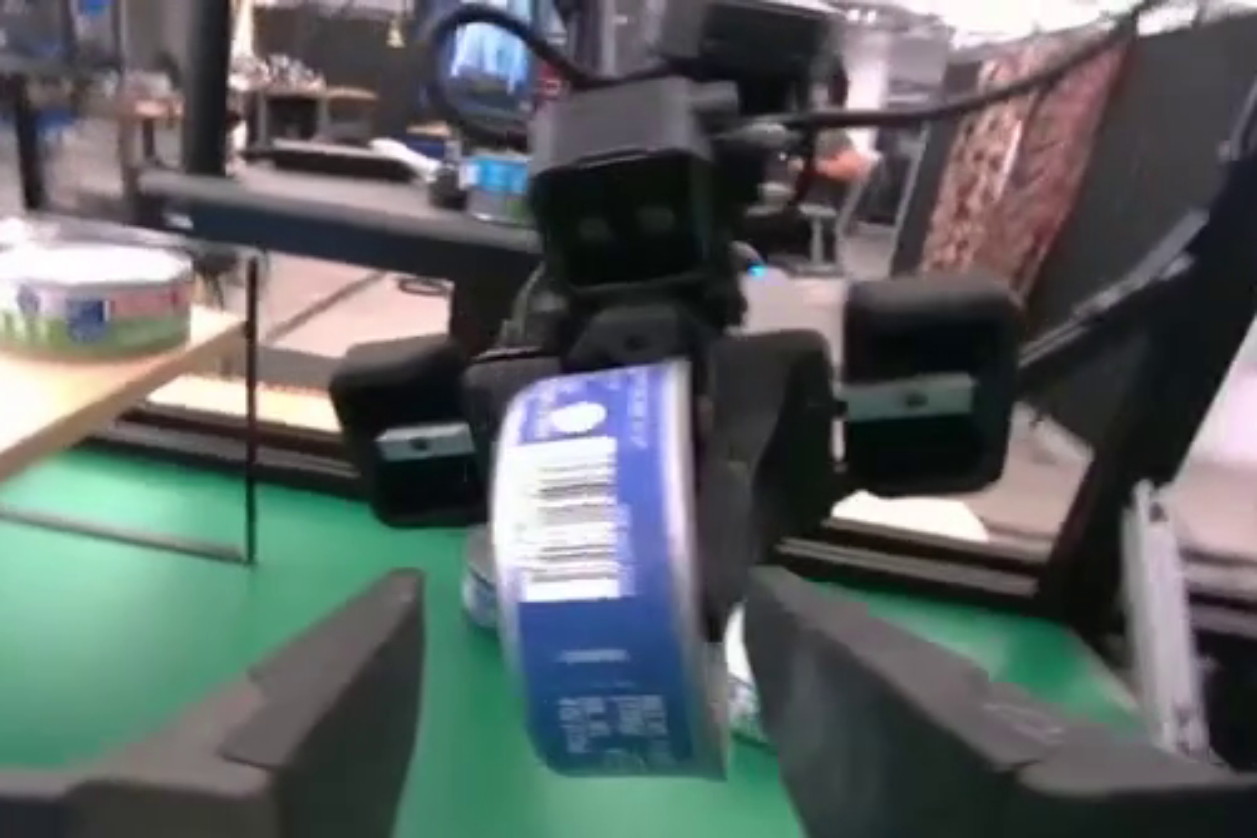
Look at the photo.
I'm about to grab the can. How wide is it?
3.3 cm
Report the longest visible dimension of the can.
7.3 cm
